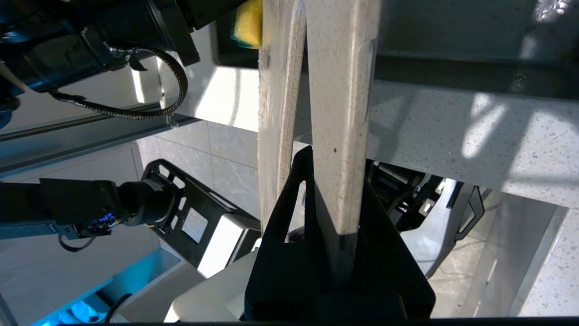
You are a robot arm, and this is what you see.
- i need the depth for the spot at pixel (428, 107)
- About 32.5 cm from the camera.
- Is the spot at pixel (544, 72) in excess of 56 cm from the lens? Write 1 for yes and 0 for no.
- 0
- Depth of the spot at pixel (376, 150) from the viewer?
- Somewhere near 37.3 cm.
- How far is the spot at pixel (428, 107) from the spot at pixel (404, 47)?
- Straight line: 22.1 cm.
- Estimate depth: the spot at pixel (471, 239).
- Depth: 114.1 cm.
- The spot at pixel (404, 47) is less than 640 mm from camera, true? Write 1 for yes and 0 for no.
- 1
